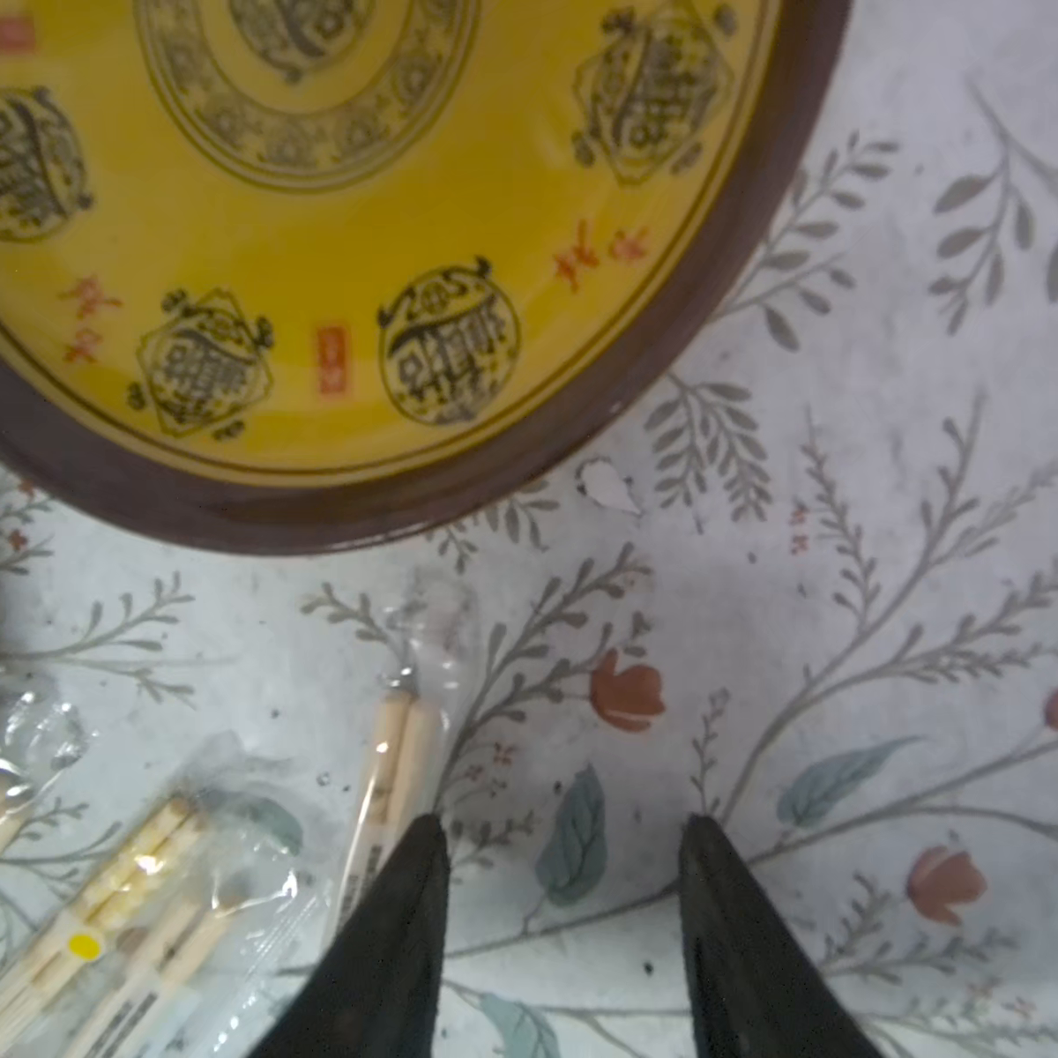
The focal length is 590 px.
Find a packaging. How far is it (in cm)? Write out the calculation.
Position in the image: (202, 894)
Endpoints: (82, 887), (203, 995)
Size in pixels = √((203 − 82)² + (995 − 887)²) = 162 px
Real size ≈ 3.1 cm
Distance = focal length × real size / size in pixels = 590 × 3.1 / 162 = 11.3 cm
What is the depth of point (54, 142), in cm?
9.6
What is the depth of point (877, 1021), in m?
0.098
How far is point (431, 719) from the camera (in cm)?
10.2
